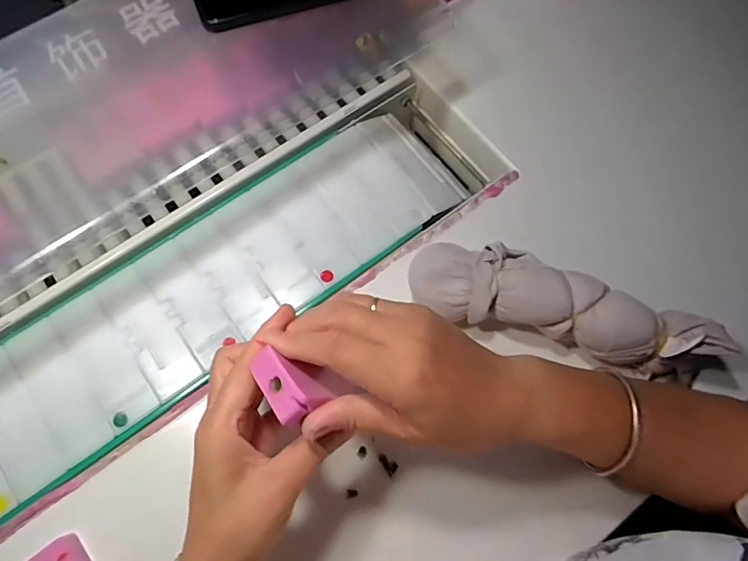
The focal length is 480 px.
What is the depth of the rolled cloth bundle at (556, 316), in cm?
36.3
